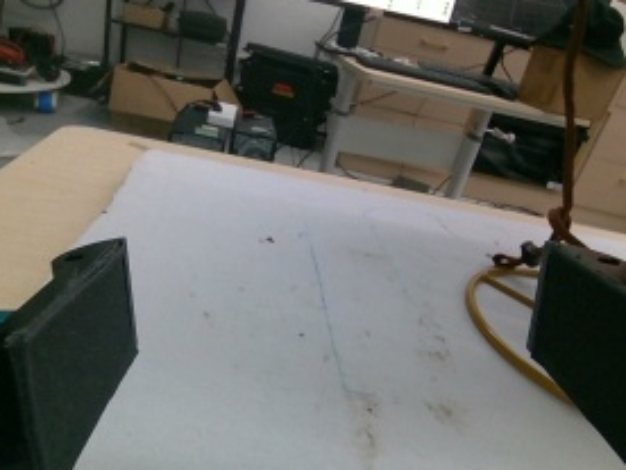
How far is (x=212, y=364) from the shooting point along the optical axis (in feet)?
0.712

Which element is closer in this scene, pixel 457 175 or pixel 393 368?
pixel 393 368

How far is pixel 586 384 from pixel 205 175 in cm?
38.0

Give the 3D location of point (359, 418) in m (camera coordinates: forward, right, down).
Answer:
(0.210, 0.019, 0.078)

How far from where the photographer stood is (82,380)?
7.6 centimetres

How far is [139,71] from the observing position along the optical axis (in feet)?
8.766

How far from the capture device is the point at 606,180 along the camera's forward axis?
2931 mm

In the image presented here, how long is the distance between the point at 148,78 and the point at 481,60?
170.7cm

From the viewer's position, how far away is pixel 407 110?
2.457 metres

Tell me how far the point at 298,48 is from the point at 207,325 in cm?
319.6

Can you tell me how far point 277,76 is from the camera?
2765mm

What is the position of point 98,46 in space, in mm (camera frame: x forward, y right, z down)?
(3038, -1355, -1189)

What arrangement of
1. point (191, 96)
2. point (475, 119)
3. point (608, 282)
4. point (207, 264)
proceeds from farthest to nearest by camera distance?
point (191, 96) → point (475, 119) → point (207, 264) → point (608, 282)

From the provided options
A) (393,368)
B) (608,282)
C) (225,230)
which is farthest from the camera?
(225,230)

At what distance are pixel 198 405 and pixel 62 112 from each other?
296.2 centimetres

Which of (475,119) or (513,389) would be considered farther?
(475,119)

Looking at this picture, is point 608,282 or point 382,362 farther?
point 382,362

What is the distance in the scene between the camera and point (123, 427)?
17.5cm

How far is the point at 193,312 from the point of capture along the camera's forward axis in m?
0.250

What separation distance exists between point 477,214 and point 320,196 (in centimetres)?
17.6

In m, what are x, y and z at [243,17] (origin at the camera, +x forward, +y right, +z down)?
(3.097, -0.440, -1.372)

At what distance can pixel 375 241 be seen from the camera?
389 mm

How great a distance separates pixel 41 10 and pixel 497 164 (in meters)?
2.888
